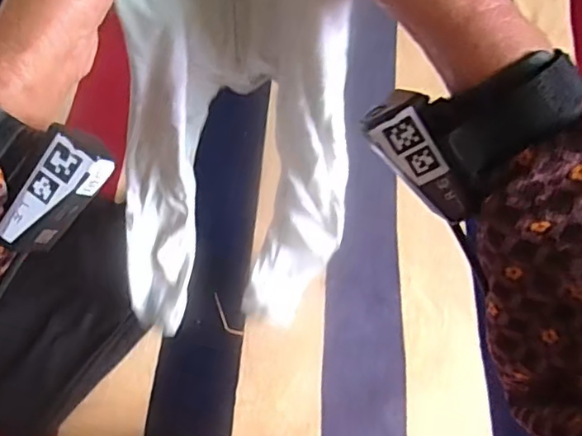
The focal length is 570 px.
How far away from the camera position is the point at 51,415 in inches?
29.99

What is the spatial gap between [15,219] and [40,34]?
0.091m

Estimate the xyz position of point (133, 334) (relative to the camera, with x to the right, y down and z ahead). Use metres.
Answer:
(-0.233, 0.172, 0.809)

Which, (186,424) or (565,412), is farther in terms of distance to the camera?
(186,424)

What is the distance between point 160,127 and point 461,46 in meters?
0.255

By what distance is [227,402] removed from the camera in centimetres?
80.7

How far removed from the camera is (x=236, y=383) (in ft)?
2.682

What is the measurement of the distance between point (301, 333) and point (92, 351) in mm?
307

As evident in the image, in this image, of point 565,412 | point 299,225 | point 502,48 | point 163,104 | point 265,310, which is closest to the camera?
point 502,48

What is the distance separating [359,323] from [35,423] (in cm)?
49.6

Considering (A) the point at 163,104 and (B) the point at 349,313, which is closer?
(A) the point at 163,104

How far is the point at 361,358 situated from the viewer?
0.868 metres

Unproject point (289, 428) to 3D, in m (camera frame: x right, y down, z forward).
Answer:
(-0.006, 0.296, 0.794)

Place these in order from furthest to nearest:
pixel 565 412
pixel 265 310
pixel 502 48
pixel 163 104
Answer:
pixel 265 310
pixel 163 104
pixel 565 412
pixel 502 48

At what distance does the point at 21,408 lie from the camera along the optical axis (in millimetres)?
758

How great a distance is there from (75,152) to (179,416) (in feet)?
2.014

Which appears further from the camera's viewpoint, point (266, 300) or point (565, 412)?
point (266, 300)

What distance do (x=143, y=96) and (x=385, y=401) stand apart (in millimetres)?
611

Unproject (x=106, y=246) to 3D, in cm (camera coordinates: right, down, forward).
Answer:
(-27.3, 4.2, 81.0)

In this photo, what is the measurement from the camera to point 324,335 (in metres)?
0.878

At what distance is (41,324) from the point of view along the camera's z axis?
30.91 inches

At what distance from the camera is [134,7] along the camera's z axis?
1.065 feet

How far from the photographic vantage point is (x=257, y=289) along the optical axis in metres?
0.815
